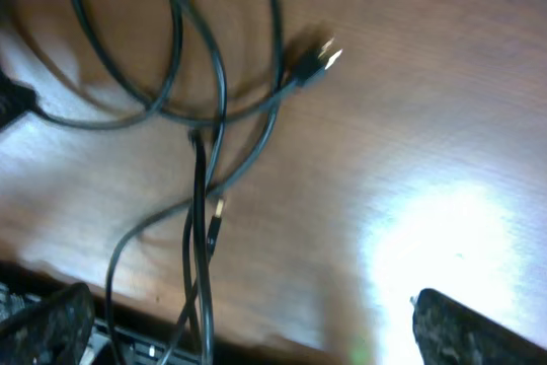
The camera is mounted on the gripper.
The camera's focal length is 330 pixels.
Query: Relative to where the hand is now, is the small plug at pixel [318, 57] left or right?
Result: right
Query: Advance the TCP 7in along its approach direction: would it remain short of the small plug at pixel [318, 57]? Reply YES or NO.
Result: NO
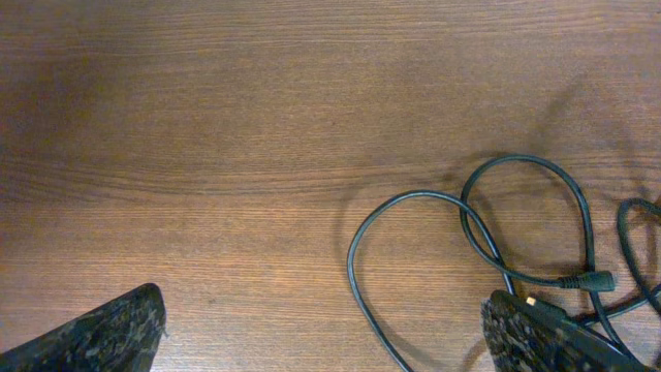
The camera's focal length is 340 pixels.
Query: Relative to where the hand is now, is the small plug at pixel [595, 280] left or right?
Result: right
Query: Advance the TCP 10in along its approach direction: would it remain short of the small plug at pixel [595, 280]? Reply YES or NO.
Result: NO
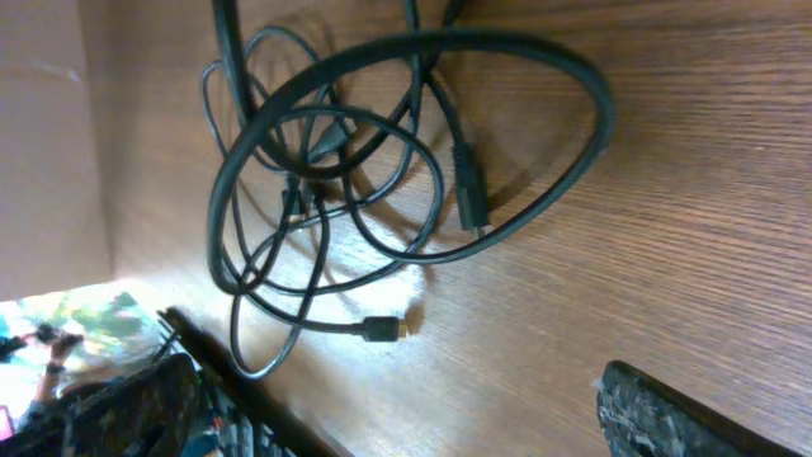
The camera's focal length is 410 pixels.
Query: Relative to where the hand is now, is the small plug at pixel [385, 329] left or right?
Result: left
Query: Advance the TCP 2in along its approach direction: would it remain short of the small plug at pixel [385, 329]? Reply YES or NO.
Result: YES
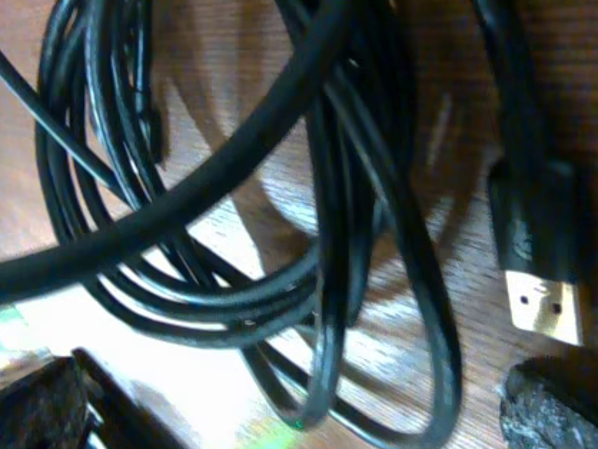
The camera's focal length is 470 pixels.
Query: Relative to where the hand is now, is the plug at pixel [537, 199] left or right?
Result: right
